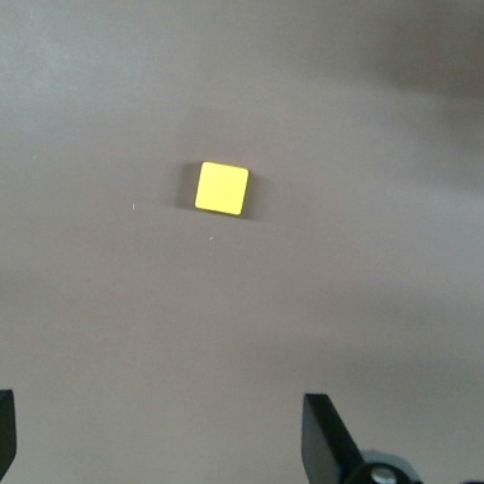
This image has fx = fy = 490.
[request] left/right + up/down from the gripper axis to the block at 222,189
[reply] right 0.042 m, then up 0.058 m
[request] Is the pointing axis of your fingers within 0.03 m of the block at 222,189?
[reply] no
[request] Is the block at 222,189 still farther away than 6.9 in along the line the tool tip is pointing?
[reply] yes
